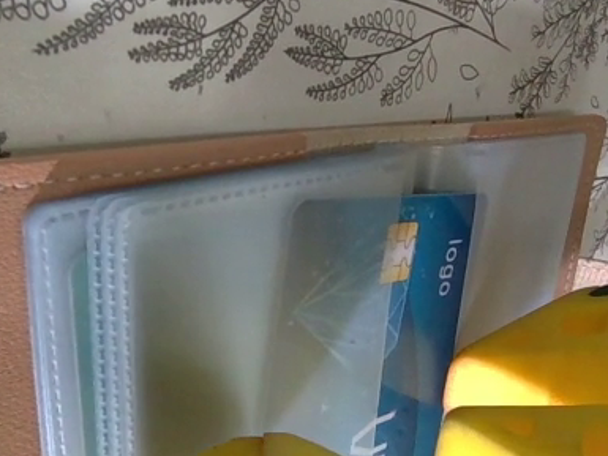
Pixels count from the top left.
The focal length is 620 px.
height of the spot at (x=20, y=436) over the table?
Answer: Its height is 0.0 in.
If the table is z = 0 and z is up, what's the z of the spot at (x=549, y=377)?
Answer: Its height is 1.2 in.
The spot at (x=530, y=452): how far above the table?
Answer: Its height is 1.6 in.
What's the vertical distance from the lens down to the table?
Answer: It's 3.0 in up.
